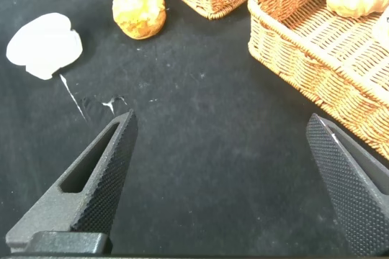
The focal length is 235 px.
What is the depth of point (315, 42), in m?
0.303
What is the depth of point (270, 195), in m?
0.231
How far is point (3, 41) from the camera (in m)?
0.426
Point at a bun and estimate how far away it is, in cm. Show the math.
Pixel: (141, 16)
Edge pixels: (113, 19), (165, 19)
Span in the image = 165 − 113 = 52 px
Physical span ≈ 7.4 cm
Distance from the camera = focal length × physical span / span in the image = 235 × 7.4 / 52 = 33.4 cm
